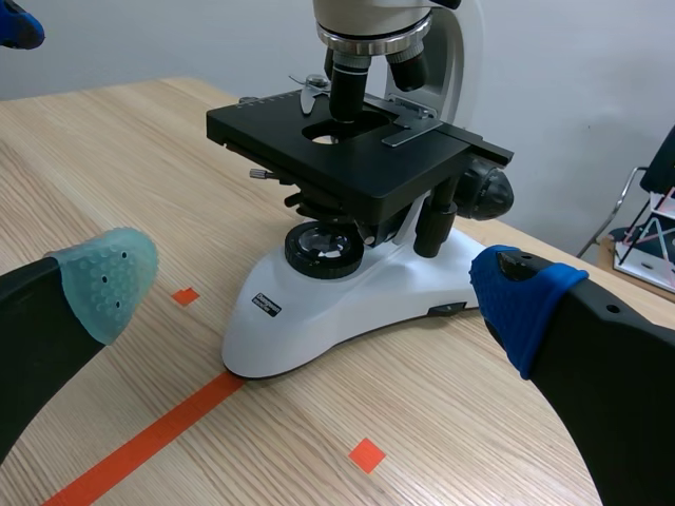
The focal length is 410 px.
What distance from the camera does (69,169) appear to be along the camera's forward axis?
528 mm

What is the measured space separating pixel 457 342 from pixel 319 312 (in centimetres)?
15.4

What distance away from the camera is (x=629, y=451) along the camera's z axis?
69 mm

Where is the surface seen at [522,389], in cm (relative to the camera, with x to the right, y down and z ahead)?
(15.6, 12.1, 35.8)

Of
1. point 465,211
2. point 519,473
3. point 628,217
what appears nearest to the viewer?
point 519,473

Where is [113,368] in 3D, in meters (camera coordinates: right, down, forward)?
(-0.178, 0.091, 0.316)

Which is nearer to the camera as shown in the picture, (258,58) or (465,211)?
(465,211)

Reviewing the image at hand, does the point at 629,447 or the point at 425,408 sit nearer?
the point at 629,447

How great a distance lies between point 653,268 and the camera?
106.2 centimetres

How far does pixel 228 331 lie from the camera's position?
12.77 inches

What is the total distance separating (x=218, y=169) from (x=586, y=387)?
570 millimetres

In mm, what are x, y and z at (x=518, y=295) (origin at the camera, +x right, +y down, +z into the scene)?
(41, 11, 98)

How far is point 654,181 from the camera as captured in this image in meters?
1.121

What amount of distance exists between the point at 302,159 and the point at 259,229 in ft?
0.881

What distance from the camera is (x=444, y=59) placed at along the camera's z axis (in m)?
0.299

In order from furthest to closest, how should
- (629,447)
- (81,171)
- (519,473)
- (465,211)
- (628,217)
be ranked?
(628,217), (81,171), (465,211), (519,473), (629,447)

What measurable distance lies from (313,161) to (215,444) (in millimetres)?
204

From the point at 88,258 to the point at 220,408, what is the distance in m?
0.246

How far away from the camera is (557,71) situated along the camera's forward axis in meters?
1.202

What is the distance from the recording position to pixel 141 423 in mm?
286

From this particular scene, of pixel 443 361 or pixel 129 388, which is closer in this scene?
pixel 129 388

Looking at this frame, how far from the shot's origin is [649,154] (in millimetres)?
1248

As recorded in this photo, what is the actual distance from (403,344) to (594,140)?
122.4 centimetres
